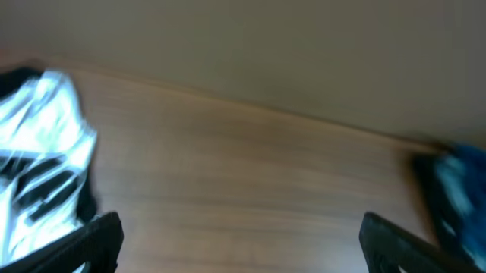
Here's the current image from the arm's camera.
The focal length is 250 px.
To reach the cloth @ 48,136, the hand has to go left.
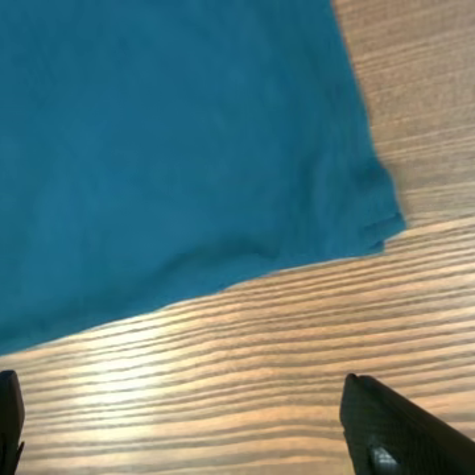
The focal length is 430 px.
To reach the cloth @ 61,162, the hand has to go left.
